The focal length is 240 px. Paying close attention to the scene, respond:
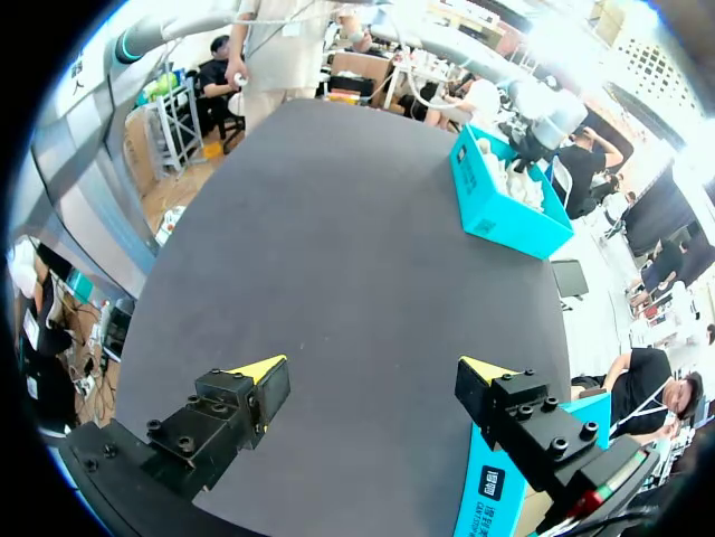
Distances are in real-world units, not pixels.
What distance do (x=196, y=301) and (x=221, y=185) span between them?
291 millimetres

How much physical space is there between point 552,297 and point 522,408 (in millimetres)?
629

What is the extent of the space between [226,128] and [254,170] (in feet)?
6.373

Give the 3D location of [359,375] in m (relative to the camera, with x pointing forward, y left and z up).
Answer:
(0.329, 0.022, -0.149)

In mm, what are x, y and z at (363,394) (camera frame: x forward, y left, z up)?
(316, 15, -175)

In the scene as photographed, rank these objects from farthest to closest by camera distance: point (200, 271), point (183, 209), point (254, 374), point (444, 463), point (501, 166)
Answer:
point (183, 209) > point (501, 166) > point (200, 271) > point (444, 463) > point (254, 374)

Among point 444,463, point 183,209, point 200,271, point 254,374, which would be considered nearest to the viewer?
point 254,374

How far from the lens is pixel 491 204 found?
437mm

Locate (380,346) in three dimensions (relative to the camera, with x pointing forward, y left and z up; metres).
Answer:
(0.358, -0.010, -0.111)

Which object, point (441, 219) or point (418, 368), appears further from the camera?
point (441, 219)

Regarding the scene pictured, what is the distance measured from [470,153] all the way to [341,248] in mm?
440

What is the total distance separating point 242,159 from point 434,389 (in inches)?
26.61

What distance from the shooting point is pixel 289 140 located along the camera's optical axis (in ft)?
1.856

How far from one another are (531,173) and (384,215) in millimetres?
588

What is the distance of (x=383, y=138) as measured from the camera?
0.665 meters

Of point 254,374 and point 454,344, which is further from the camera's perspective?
point 454,344

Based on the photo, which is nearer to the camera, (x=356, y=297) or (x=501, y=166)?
(x=356, y=297)

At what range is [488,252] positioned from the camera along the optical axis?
516 millimetres

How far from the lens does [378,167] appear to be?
574mm

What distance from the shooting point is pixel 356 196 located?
503mm

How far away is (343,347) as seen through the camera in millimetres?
344

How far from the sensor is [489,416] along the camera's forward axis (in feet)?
0.229

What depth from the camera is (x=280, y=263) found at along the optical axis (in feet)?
1.265
